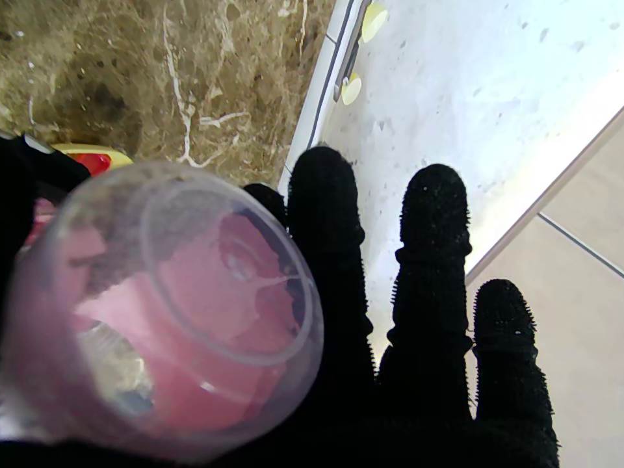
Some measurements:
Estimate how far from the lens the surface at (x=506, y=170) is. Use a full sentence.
The surface at (x=506, y=170) lies at roughly 34.9 centimeters from the camera.
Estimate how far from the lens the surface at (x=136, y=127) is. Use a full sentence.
The surface at (x=136, y=127) lies at roughly 39.7 centimeters from the camera.
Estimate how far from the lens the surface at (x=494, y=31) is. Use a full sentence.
The surface at (x=494, y=31) lies at roughly 32.0 centimeters from the camera.
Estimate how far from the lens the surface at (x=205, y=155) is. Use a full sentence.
The surface at (x=205, y=155) lies at roughly 49.9 centimeters from the camera.
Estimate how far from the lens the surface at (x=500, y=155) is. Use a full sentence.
The surface at (x=500, y=155) lies at roughly 34.9 centimeters from the camera.
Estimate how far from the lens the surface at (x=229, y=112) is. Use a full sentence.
The surface at (x=229, y=112) lies at roughly 48.0 centimeters from the camera.
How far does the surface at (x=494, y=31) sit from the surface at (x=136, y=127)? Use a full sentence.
The estimated distance from the surface at (x=494, y=31) to the surface at (x=136, y=127) is 37.4 centimeters.
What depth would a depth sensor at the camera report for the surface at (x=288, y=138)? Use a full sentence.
Relative to the camera, the surface at (x=288, y=138) sits at a depth of 61.4 centimeters.
